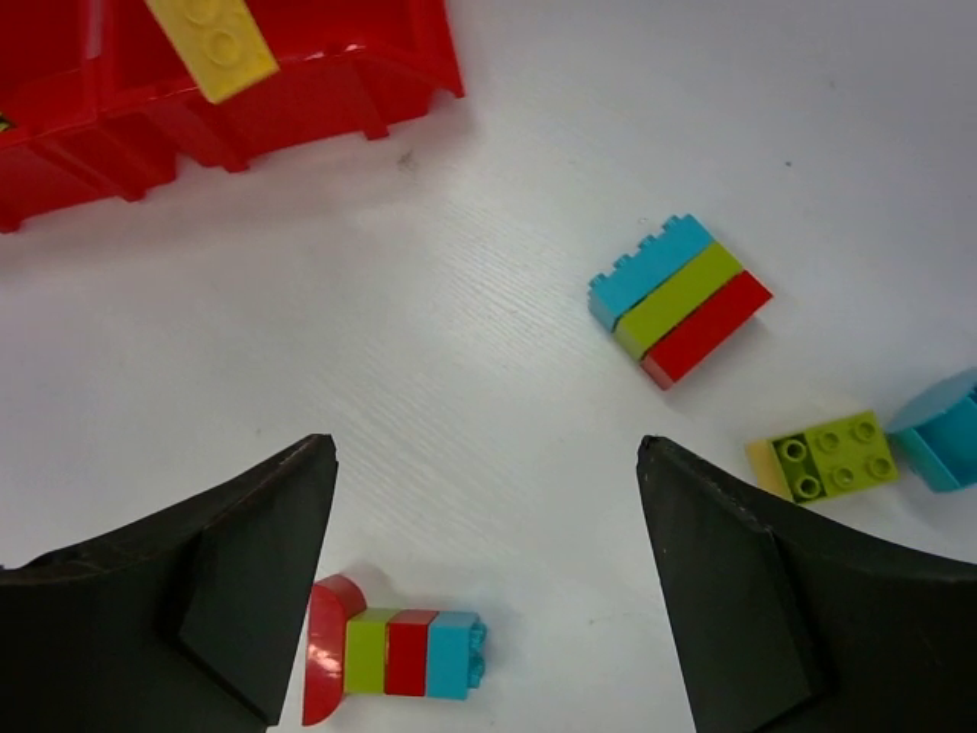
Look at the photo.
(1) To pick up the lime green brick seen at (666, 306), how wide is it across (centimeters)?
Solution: 1.8 centimeters
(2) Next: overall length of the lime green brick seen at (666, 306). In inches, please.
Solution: 2.6 inches
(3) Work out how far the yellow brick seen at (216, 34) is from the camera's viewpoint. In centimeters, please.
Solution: 22.4 centimeters
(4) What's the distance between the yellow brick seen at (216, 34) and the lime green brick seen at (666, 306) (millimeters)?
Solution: 220 millimeters
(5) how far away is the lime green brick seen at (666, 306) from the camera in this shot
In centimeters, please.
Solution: 28.7 centimeters
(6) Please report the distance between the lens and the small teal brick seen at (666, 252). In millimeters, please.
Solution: 292 millimeters
